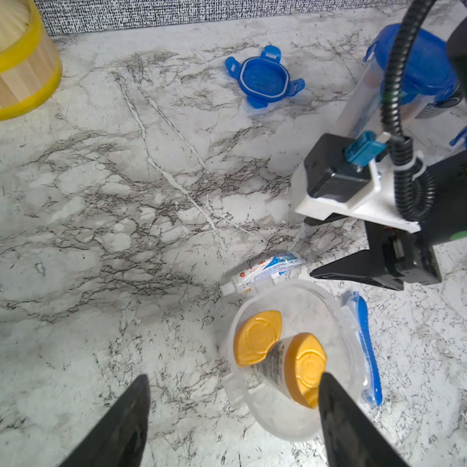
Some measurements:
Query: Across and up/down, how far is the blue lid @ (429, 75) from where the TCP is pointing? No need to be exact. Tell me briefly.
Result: Move 186 millimetres to the right and 105 millimetres up.
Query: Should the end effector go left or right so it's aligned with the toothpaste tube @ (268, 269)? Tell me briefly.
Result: The toothpaste tube @ (268, 269)? right.
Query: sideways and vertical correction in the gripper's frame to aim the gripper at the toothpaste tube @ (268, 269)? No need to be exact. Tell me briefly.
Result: You'd move 45 millimetres to the right and 74 millimetres down.
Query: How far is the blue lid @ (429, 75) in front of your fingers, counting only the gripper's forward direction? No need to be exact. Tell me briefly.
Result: 217 millimetres from the fingertips.
